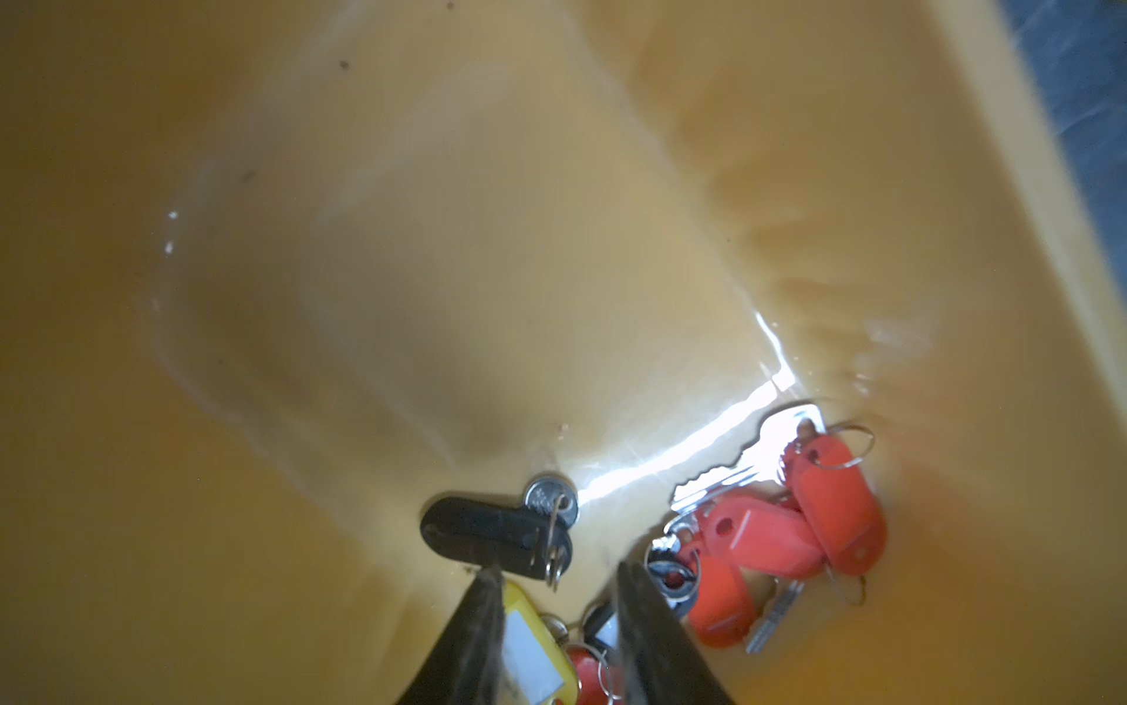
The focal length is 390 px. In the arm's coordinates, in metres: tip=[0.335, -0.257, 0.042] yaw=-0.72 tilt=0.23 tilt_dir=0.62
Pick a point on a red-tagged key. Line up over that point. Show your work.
Red-tagged key: pixel (839, 505)
Where the gripper would land: (554, 499)
Error right in the picture ≈ 0.093 m
Error up in the picture ≈ -0.003 m
Picture right, in the arm's axes = (cos(yaw), sin(yaw)) = (cos(-0.72), sin(-0.72)) = (0.752, -0.659)
Picture up, in the arm's axes = (-sin(yaw), cos(yaw)) = (0.659, 0.752)
Move = error right × picture right + error up × picture up = 0.093 × (0.752, -0.659) + (-0.003) × (0.659, 0.752) = (0.068, -0.064) m
Target = tip + move = (0.335, -0.257) + (0.068, -0.064) = (0.403, -0.321) m
Length of the move = √(0.068² + (-0.064)²) = 0.093 m
Lined up to begin with (within 0.02 m)? 0.093 ≥ 0.02, so no
